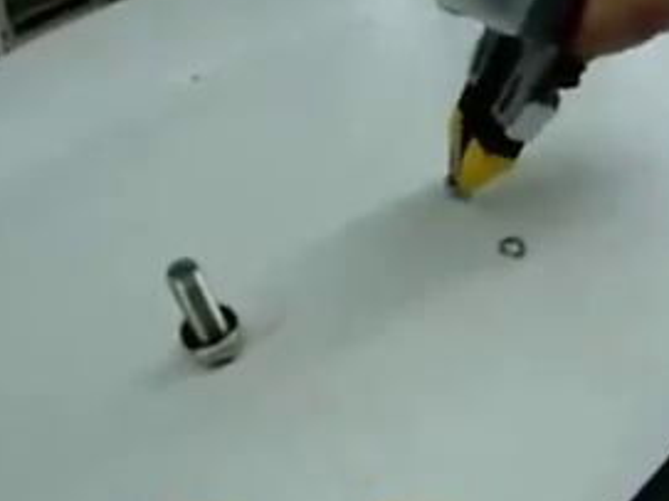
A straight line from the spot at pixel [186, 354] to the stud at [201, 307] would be 4.9 centimeters long.
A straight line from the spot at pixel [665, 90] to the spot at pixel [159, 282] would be 54.4 centimeters long.
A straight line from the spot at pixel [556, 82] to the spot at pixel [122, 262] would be 32.2 centimeters long.
